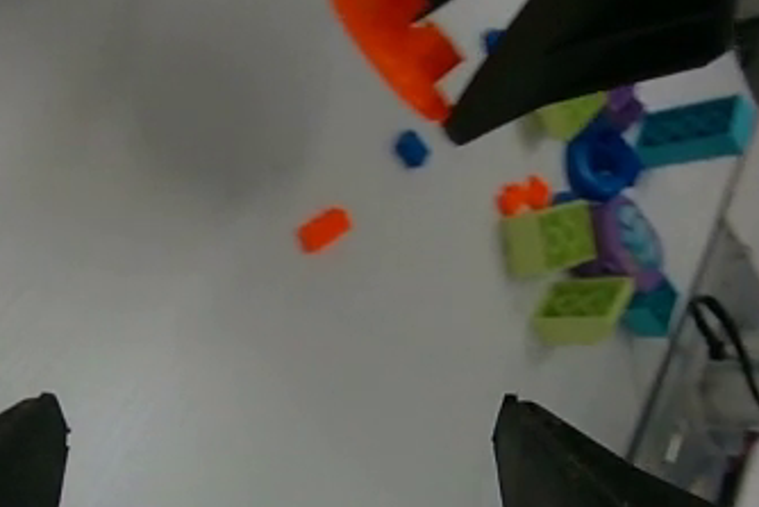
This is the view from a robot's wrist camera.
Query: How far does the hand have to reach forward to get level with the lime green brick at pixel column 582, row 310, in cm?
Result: 21.8 centimeters
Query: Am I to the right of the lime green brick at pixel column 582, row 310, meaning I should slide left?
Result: no
